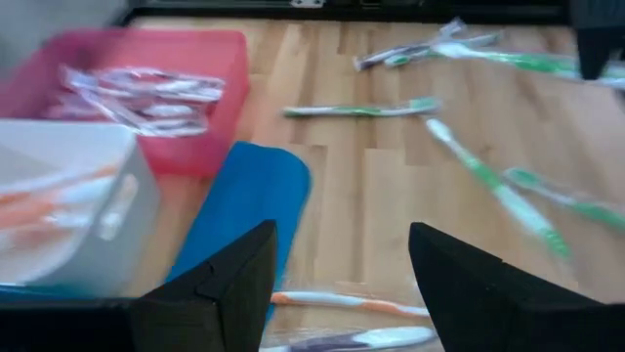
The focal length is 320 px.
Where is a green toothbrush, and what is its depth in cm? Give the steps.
Pixel: (518, 205)
Opposite edges: (426, 121), (570, 255)
Apparent size = √((570 - 426)² + (255 - 121)²) = 197 px
True size ≈ 18.8 cm
Depth = focal length × true size / apparent size = 320 × 18.8 / 197 = 30.5 cm
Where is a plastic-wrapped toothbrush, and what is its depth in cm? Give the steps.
Pixel: (426, 104)
Opposite edges: (285, 115), (440, 104)
Apparent size = √((440 - 285)² + (115 - 104)²) = 155 px
True size ≈ 19.3 cm
Depth = focal length × true size / apparent size = 320 × 19.3 / 155 = 39.8 cm
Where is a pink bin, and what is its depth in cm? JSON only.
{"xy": [193, 52], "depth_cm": 41.3}
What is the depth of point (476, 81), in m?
0.421
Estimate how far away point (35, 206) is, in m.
0.258
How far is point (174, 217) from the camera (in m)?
0.312
